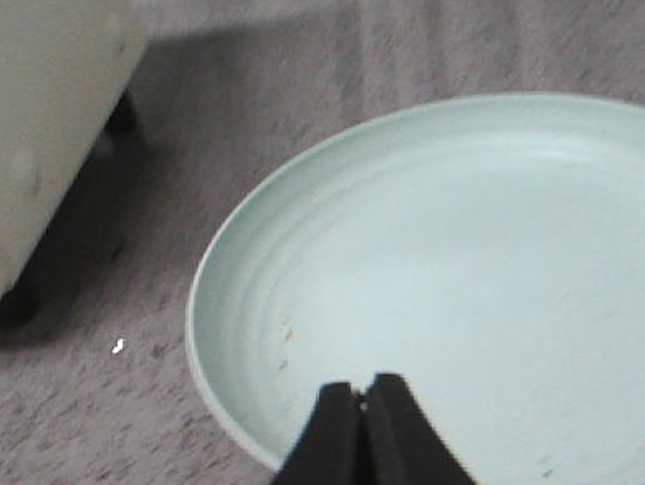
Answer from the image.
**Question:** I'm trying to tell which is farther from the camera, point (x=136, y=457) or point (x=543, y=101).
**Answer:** point (x=543, y=101)

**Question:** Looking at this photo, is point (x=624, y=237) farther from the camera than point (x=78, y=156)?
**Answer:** No.

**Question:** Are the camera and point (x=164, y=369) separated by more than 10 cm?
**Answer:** Yes.

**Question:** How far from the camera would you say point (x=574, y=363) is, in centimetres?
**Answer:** 26.0

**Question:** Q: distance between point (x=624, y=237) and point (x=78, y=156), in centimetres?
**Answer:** 23.6

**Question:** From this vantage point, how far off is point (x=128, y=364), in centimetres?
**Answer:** 31.1

